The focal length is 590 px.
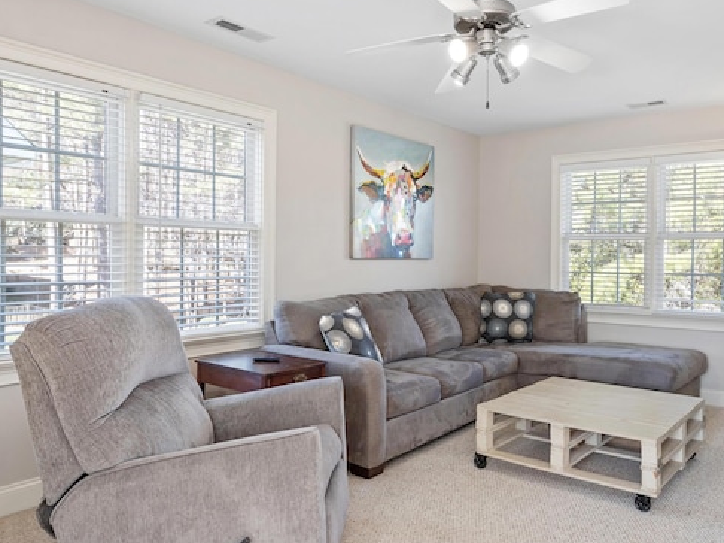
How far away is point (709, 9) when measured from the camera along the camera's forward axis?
9.44 feet

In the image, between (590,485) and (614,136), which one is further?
(614,136)

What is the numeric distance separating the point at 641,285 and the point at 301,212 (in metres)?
3.04

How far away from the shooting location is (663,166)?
494cm

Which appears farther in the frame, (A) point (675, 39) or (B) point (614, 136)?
(B) point (614, 136)

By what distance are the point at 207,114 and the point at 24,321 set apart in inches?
59.9

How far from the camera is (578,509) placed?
277 cm

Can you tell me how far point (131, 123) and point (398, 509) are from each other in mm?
2364

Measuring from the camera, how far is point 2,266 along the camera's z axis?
2.69 metres

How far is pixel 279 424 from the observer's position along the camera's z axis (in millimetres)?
2407

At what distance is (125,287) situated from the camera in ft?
10.3

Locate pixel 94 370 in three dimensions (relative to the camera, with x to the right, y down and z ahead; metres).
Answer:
(-0.81, 0.30, 1.81)

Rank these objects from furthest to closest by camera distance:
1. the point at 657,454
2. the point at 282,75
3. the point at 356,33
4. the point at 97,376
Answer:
the point at 282,75 → the point at 356,33 → the point at 657,454 → the point at 97,376

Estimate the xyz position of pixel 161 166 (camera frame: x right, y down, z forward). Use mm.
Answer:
(-1111, -583, 3296)

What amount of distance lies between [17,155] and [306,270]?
1.94m

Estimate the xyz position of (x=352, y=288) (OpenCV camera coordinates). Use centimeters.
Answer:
(-7, 13, 455)

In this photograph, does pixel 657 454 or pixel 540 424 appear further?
pixel 540 424

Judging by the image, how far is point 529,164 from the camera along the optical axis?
5673mm

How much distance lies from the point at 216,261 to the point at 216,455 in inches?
77.1

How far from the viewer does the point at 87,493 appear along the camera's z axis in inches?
68.9

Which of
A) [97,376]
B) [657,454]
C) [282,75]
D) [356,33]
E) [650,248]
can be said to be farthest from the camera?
[650,248]

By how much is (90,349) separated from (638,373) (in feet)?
11.8

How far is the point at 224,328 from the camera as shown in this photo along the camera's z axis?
3632mm
